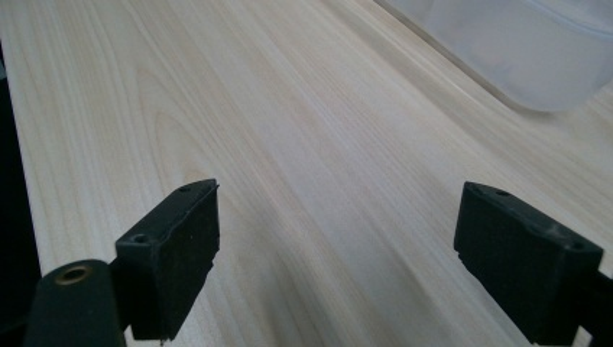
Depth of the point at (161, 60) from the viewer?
around 192 millimeters

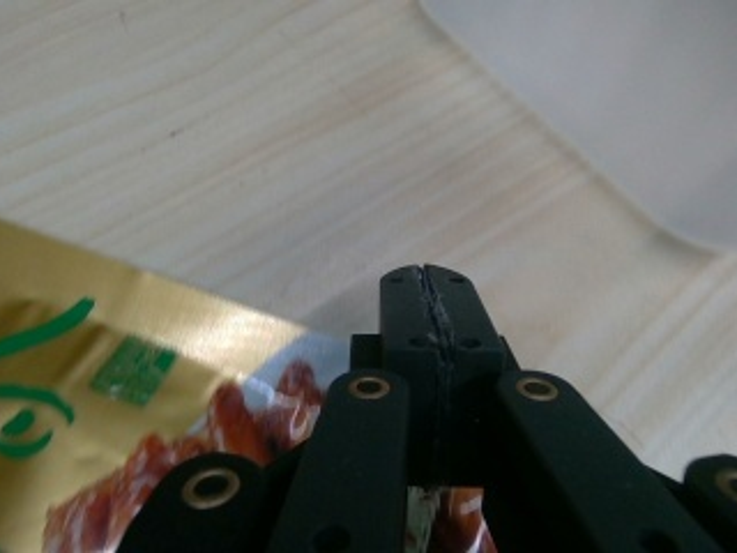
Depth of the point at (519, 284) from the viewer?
around 125 millimeters

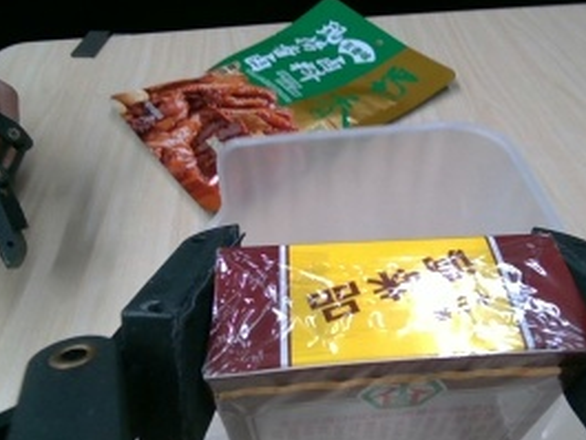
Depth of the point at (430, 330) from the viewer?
around 70 millimeters

